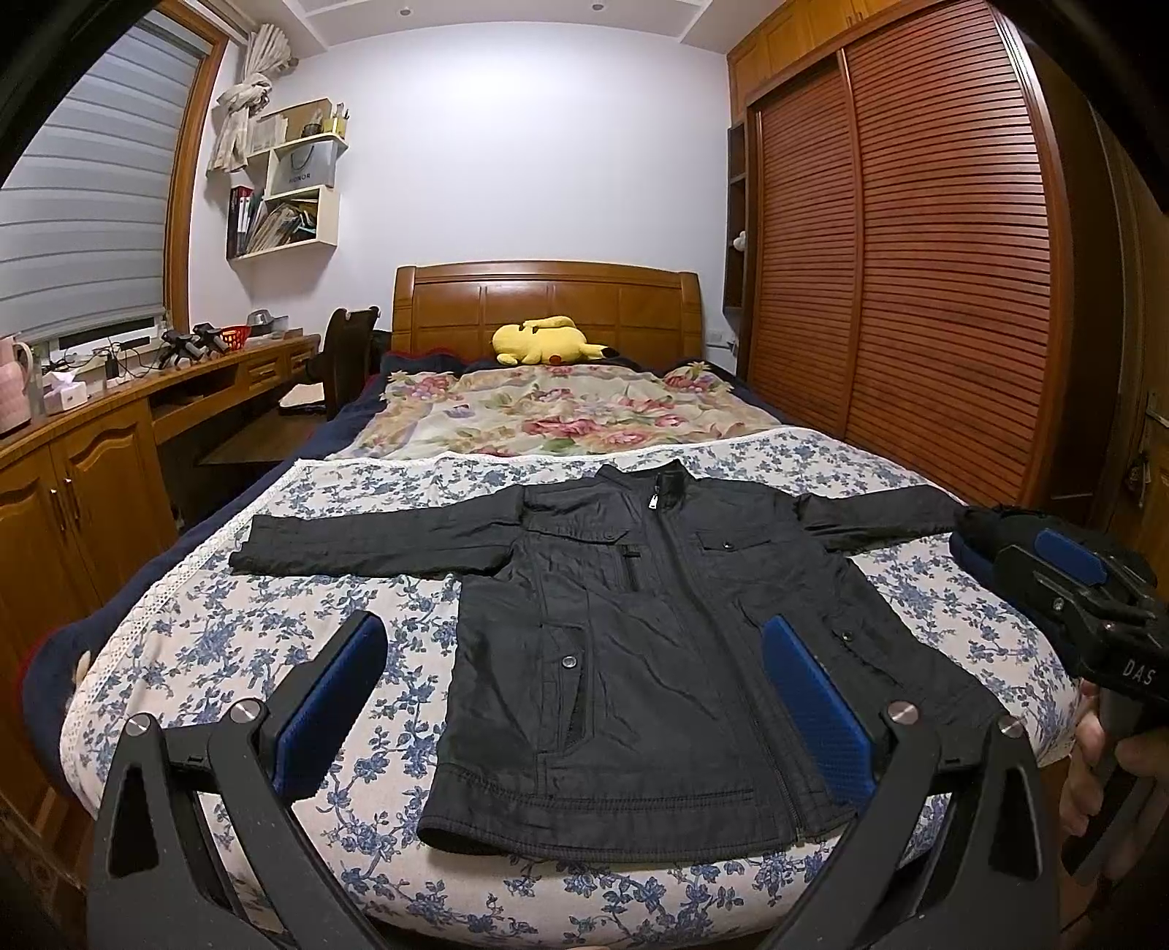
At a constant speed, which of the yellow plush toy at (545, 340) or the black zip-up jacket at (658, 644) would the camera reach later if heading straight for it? The yellow plush toy.
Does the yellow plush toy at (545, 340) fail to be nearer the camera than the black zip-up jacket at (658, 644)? Yes.
